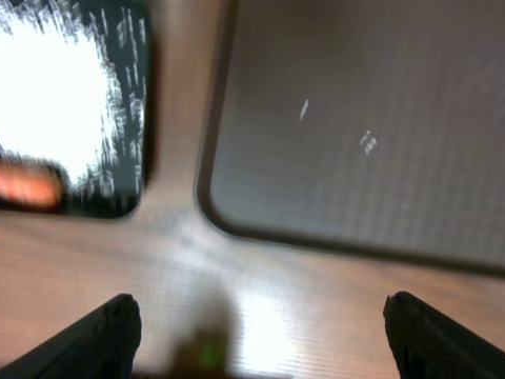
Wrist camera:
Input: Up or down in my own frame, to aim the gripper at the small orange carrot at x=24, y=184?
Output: down
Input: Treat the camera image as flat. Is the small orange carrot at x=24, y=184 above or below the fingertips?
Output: above
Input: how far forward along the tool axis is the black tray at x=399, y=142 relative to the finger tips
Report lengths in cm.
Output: 24.7 cm
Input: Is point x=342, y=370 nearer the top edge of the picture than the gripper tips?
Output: no
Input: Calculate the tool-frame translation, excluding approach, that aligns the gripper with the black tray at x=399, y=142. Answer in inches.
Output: 5.3 in to the right and 1.3 in down
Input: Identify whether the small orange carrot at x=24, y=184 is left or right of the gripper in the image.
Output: left
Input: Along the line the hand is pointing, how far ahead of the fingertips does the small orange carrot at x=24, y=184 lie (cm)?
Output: 19.3 cm
